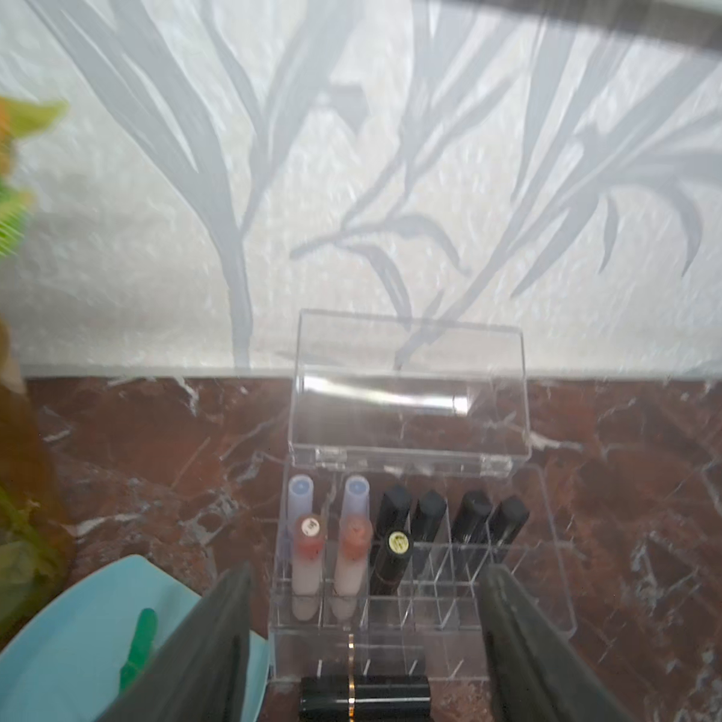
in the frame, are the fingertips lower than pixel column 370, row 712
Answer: No.
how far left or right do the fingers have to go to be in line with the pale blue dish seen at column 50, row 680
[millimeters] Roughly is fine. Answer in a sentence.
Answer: Taken left-right from the claw, the pale blue dish is located 185 millimeters left.
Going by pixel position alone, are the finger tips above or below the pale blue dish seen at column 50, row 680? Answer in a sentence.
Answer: In the picture, the finger tips are above the pale blue dish seen at column 50, row 680.
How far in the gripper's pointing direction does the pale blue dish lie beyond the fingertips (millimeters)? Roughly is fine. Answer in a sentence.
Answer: Counting only the direction the gripper points, the pale blue dish is ahead of the jaw tips by 70 millimeters.
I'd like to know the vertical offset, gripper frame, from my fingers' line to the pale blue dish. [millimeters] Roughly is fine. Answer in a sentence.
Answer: On the wrist cam picture, the pale blue dish is away from where the fingers aim, vertically, by 179 millimeters down.
